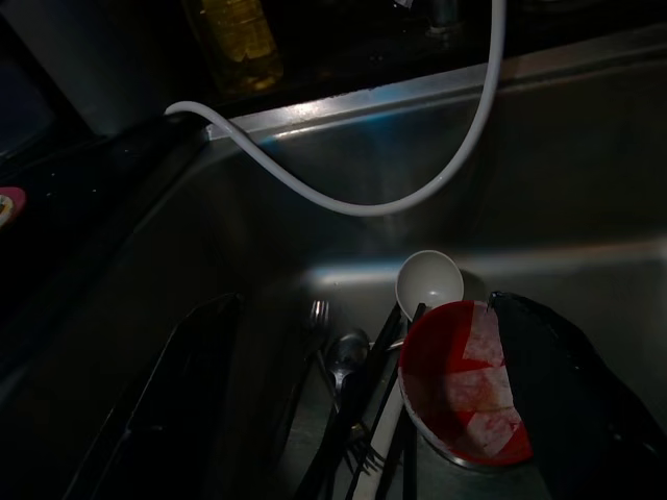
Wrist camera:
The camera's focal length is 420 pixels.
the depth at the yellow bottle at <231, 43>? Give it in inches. The depth is 17.2 in.
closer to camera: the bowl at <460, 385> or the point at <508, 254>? That would be the bowl at <460, 385>.
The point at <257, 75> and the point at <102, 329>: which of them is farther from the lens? The point at <257, 75> is farther.
